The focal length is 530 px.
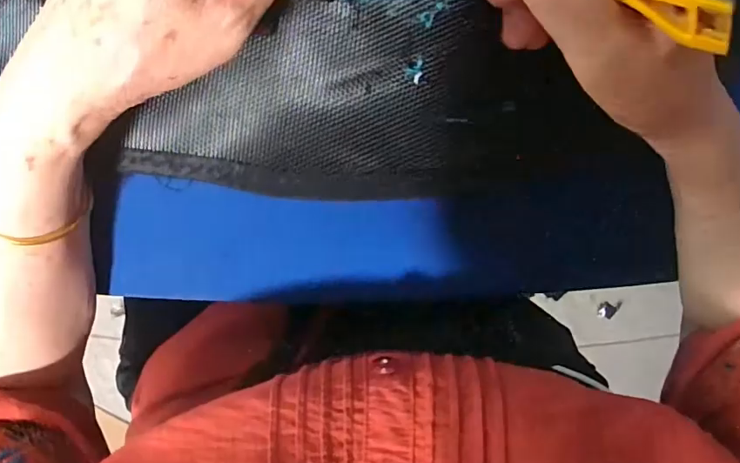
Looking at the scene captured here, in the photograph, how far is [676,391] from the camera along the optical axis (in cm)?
28.5

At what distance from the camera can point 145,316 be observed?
42.8cm

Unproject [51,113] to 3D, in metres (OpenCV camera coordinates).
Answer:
(-0.113, -0.041, 0.163)

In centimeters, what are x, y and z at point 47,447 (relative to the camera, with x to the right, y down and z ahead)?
(-15.4, 11.5, 21.5)

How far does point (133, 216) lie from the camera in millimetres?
265

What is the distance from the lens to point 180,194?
0.263 m

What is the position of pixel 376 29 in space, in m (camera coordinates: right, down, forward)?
(0.005, -0.091, 0.232)

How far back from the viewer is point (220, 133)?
0.803 feet

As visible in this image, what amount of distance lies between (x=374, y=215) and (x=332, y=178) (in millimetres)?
31

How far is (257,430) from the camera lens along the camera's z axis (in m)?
0.213

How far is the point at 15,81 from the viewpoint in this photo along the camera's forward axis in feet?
0.538

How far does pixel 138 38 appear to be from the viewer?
0.515 ft

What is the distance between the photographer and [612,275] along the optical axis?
0.334 metres
